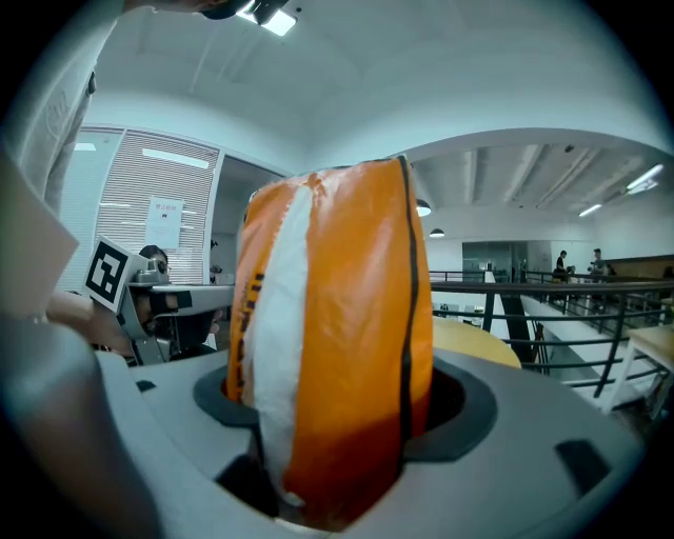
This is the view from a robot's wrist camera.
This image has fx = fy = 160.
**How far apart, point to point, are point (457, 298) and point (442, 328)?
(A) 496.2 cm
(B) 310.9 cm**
A

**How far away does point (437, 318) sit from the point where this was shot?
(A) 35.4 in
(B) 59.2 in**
A

